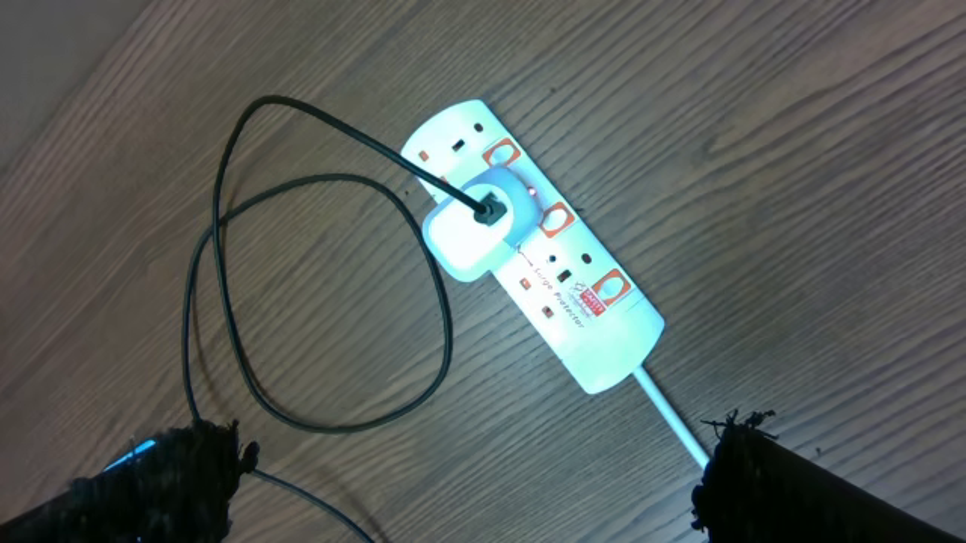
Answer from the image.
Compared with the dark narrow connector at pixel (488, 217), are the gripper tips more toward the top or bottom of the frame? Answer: Bottom.
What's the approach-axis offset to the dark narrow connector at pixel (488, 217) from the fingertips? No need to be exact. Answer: 19 centimeters.
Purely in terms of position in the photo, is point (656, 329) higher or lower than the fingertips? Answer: Higher.
